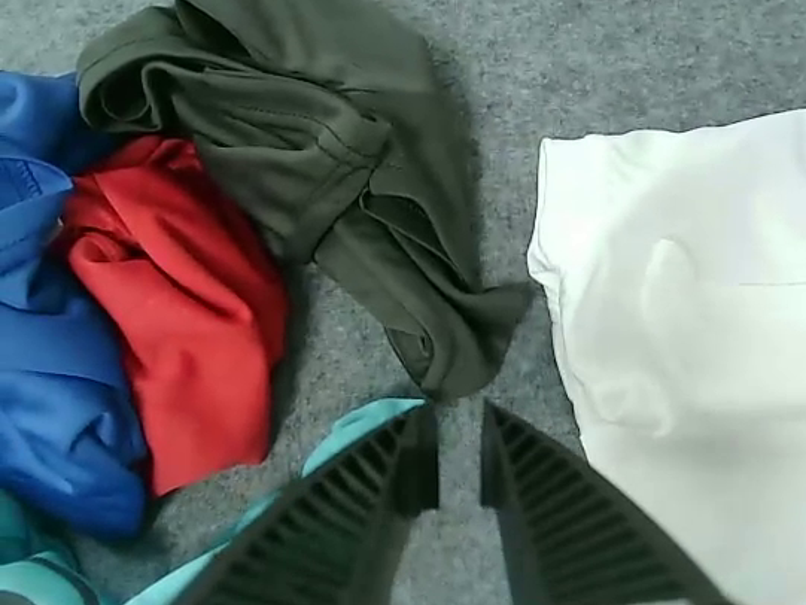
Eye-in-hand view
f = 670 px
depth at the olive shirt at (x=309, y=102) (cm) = 24.0
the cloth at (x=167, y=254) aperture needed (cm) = 6.6
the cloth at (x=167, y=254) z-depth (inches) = 9.7
